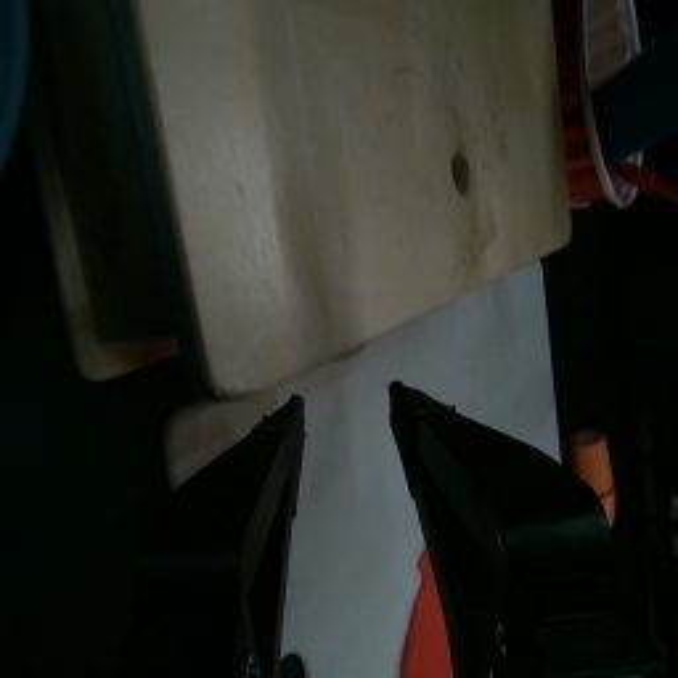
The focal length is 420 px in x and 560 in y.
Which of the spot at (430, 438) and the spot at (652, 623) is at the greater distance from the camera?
the spot at (652, 623)
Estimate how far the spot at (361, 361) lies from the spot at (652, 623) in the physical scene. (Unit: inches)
19.8 inches
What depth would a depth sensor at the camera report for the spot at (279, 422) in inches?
4.7 inches
